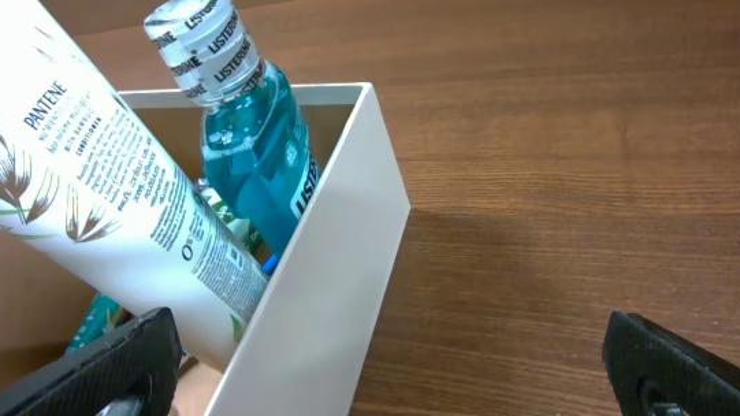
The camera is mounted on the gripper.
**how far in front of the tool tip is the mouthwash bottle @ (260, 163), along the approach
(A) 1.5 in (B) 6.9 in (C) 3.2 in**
(C)

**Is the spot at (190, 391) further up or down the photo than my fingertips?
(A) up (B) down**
(B)

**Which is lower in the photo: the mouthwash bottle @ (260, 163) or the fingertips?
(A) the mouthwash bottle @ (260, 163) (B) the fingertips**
(B)

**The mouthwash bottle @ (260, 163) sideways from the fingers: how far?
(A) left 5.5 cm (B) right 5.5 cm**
(A)

